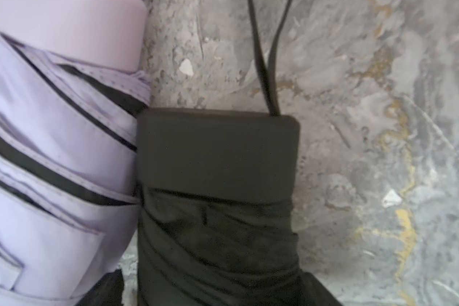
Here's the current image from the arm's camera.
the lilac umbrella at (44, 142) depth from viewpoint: 8 cm.
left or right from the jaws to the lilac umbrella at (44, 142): Left.
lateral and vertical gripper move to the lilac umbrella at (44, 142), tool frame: 6 cm to the left; 5 cm up.
